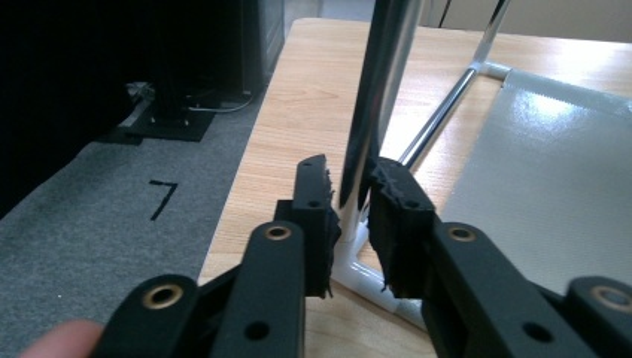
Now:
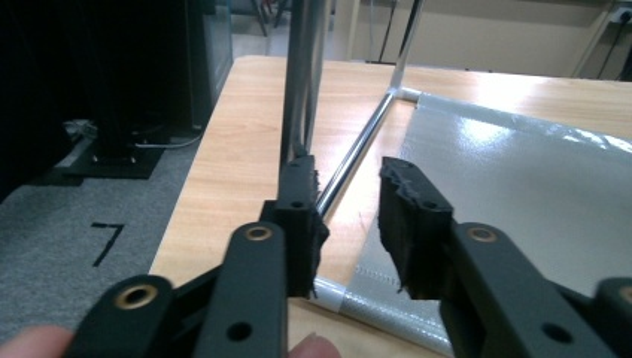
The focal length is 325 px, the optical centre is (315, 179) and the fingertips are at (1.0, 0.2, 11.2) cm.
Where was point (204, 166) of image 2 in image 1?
[265, 131]
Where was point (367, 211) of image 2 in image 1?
[433, 188]
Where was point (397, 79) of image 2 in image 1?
[482, 52]
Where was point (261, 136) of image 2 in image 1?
[321, 103]
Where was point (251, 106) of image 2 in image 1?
[310, 71]
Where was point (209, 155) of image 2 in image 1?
[269, 121]
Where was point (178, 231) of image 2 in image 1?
[240, 196]
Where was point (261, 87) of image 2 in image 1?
[321, 51]
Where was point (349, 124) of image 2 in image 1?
[422, 95]
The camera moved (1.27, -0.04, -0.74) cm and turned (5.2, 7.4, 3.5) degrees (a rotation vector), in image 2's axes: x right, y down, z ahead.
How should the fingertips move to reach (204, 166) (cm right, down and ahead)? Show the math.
Match in image 1: (265, 131)
Lens distortion: small
Corrected for the turn = (265, 131) rotated by (-5.2, -7.4, -3.5) degrees = (220, 164)
Disparity in x = 220 - 204 = 16 px
Pixels from centre = 220 - 315 = -95 px
Depth = (focal length * move right - pixels from centre * move ahead) / disparity = (325 * 1.27 - (-95) * (-0.74)) / 16 = (412.75 - 70.3) / 16 = 342.45 / 16 = 21.4 cm
Right of the camera = (x - centre x) * depth / focal length = (204 - 315) * 21.4 / 325 = -7.3 cm
Down from the camera = (y - centre y) * depth / focal length = (166 - 179) * 21.4 / 325 = -0.9 cm
From the fingertips = (right, down, depth) - fingertips = (-7.3, -0.9, 21.4) - (1.0, 0.2, 11.2) = (-8.3, -1.1, 10.2) cm
Between the fingers? no
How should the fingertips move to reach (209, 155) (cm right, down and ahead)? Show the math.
Match in image 1: (269, 121)
Lens distortion: small, but there's too little parallax to triangulate reliably
Depth by eye ≈ 22.7 cm
Right of the camera = (x - centre x) * depth / focal length = (209 - 315) * 22.7 / 325 = -7.4 cm
Down from the camera = (y - centre y) * depth / focal length = (155 - 179) * 22.7 / 325 = -1.7 cm
From the fingertips = (right, down, depth) - fingertips = (-7.4, -1.7, 22.7) - (1.0, 0.2, 11.2) = (-8.4, -1.9, 11.5) cm
Between the fingers? no
